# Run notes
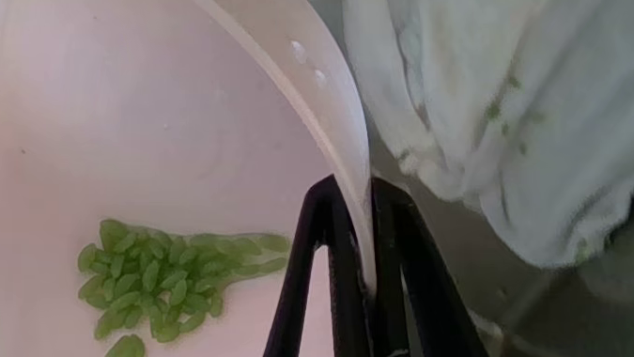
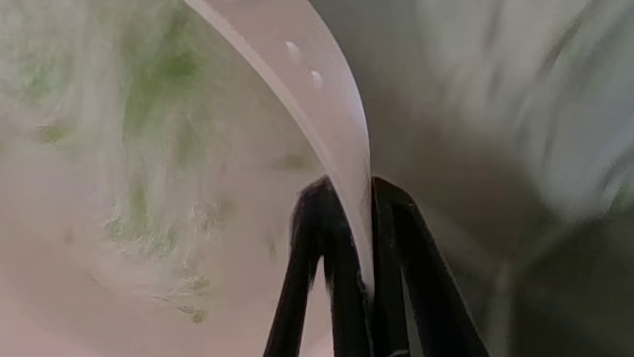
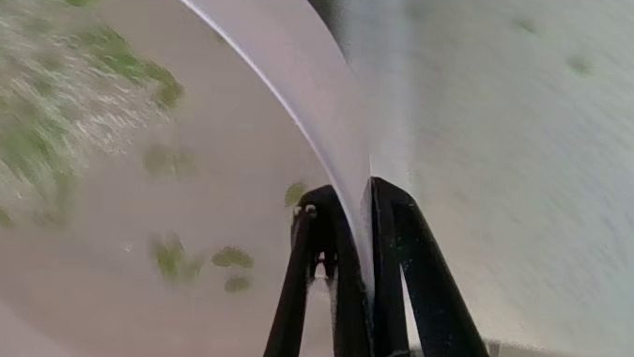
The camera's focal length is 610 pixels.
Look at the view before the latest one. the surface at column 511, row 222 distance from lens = 453 millimetres
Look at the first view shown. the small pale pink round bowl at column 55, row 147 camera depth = 192 millimetres
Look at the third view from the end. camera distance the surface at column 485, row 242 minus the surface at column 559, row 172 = 69 millimetres
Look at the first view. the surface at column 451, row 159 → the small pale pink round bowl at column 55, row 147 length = 268 millimetres
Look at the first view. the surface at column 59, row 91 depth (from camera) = 184 millimetres
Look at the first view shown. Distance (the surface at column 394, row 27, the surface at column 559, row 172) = 135 millimetres
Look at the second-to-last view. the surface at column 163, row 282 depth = 195 millimetres
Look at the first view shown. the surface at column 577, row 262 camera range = 406 millimetres
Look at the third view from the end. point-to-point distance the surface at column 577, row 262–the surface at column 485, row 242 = 66 millimetres
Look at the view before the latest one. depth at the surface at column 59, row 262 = 196 millimetres
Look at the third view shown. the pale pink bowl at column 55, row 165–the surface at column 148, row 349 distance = 69 millimetres
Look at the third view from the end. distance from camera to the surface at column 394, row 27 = 376 millimetres
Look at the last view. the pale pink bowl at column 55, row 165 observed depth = 199 millimetres
